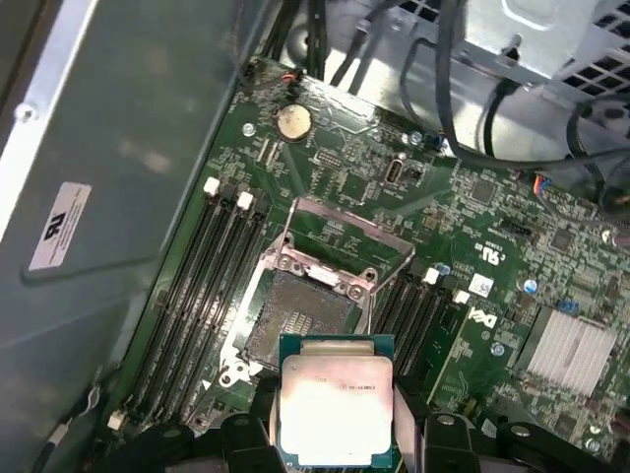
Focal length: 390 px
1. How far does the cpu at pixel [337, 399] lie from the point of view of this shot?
0.148m
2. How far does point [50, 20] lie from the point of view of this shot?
0.086m
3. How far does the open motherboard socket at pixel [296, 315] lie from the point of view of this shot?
0.239m
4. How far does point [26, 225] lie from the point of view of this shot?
0.110m
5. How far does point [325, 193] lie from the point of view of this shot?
0.238m
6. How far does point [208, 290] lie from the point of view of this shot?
0.235m
